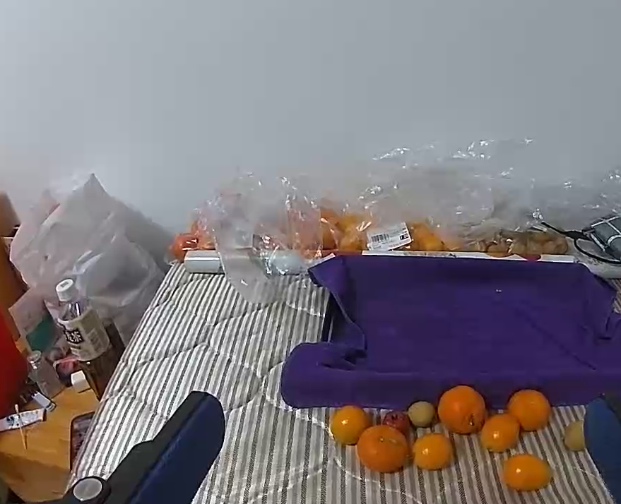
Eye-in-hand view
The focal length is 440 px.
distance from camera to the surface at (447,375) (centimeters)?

35.2cm

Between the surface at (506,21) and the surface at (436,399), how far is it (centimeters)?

52.5cm

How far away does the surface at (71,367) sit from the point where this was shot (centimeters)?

65.4cm

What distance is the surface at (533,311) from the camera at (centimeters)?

45.9cm

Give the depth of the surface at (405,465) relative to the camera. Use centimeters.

31.8cm

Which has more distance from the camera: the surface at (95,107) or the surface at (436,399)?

the surface at (95,107)

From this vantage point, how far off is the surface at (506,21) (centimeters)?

52.0cm

